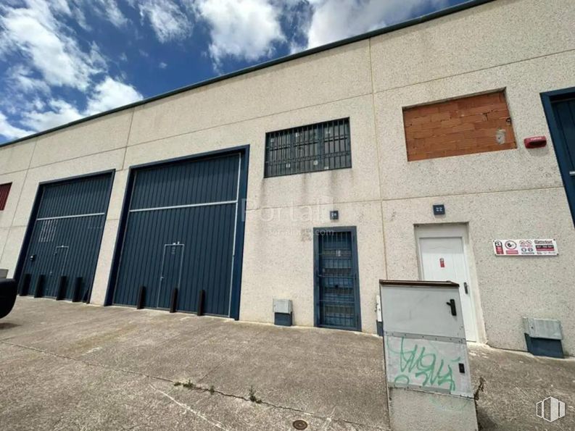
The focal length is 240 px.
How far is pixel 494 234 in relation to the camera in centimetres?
465

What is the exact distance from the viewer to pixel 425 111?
223 inches

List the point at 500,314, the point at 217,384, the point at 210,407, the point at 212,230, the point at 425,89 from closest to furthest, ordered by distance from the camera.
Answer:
the point at 210,407
the point at 217,384
the point at 500,314
the point at 425,89
the point at 212,230

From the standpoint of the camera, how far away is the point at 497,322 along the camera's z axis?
4.37 metres

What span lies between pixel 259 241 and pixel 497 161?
558 cm

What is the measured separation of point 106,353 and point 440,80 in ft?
28.3

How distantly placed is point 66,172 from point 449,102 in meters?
14.1

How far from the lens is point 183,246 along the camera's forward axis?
746 cm

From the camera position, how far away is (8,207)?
1139 centimetres

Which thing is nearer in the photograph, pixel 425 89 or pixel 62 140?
pixel 425 89

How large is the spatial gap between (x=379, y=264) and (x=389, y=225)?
34.7 inches

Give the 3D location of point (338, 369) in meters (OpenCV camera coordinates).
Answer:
(0.72, 2.17, 3.36)

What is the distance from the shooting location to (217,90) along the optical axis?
8062 millimetres

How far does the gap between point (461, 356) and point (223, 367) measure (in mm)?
2932

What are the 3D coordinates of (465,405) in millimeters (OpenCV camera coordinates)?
(1518, 1624, 2045)

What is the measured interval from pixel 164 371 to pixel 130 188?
24.7ft

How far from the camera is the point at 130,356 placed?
3756mm

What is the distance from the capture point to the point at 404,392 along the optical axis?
7.13 ft

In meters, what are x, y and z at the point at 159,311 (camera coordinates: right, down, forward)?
(-3.85, 2.87, 7.18)

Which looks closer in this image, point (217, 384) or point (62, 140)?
point (217, 384)

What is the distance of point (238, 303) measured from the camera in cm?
622

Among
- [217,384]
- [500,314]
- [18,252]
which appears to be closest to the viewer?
[217,384]

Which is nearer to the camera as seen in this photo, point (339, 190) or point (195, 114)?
point (339, 190)
